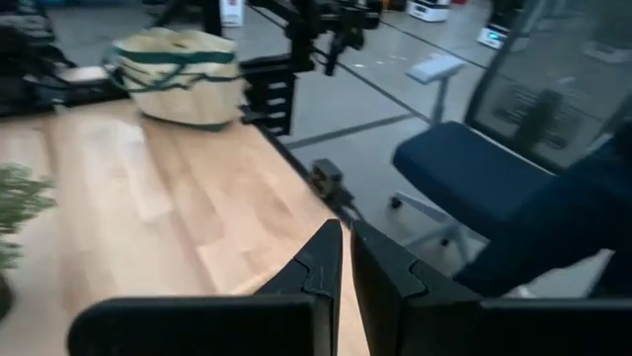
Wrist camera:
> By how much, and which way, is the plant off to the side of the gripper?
Maybe 0.264 metres to the left.
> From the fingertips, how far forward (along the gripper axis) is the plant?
0.152 metres or so.
